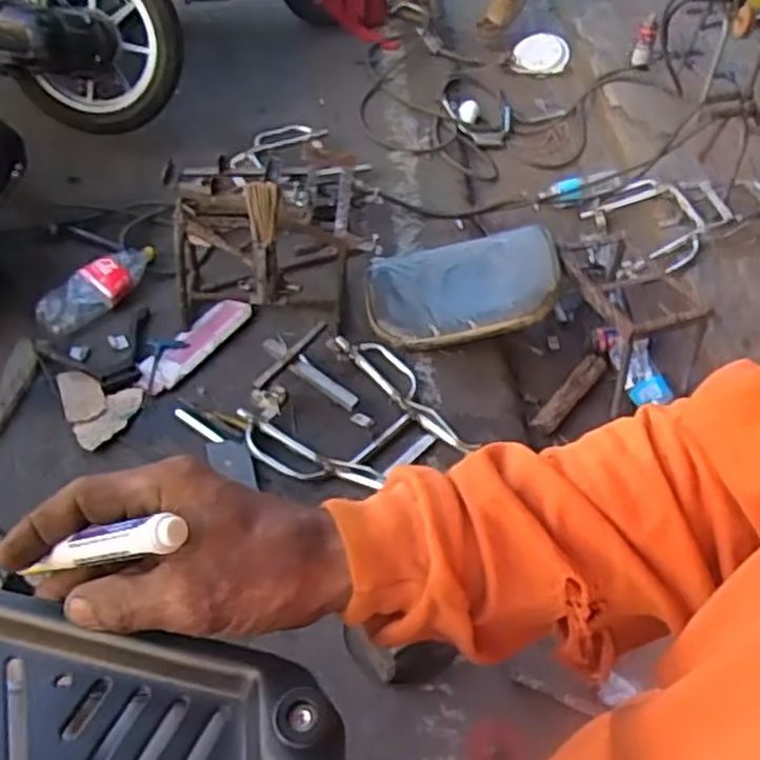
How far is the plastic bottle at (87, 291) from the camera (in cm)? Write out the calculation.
Edges: (42, 329), (150, 246)
Real size ~ 33.0 cm
Size in pixels = sqrt((150 - 42)**2 + (329 - 246)**2) = 136 px
Focal length ~ 760 px
Distance = focal length * real size / size in pixels = 760 * 33.0 / 136 = 184.4 cm
